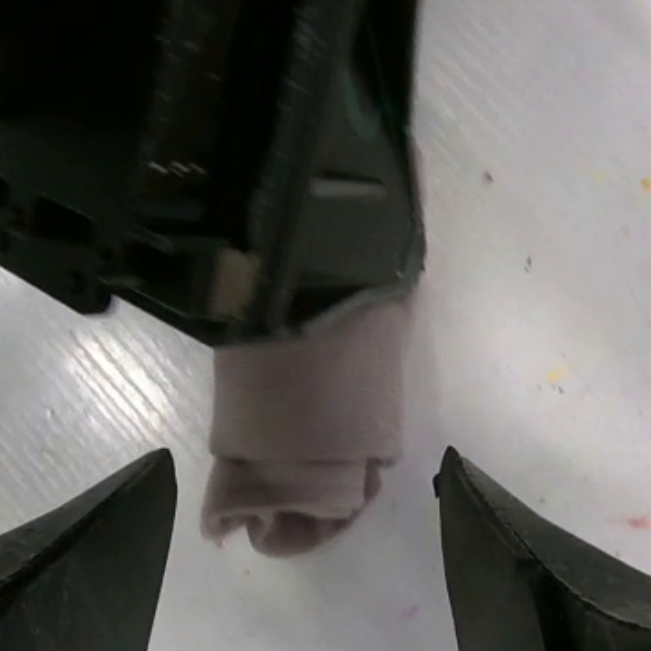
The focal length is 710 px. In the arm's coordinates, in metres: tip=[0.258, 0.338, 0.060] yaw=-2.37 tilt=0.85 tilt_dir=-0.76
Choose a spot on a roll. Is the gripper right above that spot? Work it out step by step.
Roll: pixel (311, 427)
Going straight down, the gripper lands at: (311, 459)
Offset right in the picture ≈ 0.001 m
Offset up in the picture ≈ 0.008 m
Picture right, in the arm's axes = (cos(yaw), sin(yaw)) = (cos(-2.37), sin(-2.37)) = (-0.717, -0.697)
Picture up, in the arm's axes = (-sin(yaw), cos(yaw)) = (0.697, -0.717)
Move = offset right × picture right + offset up × picture up = 0.001 × (-0.717, -0.697) + 0.008 × (0.697, -0.717) = (0.005, -0.006) m
Target = tip + move = (0.258, 0.338) + (0.005, -0.006) = (0.263, 0.332) m
Distance to move = √(0.005² + (-0.006)²) = 0.008 m
Lined up (within 0.02 m)? 0.008 < 0.02, so yes
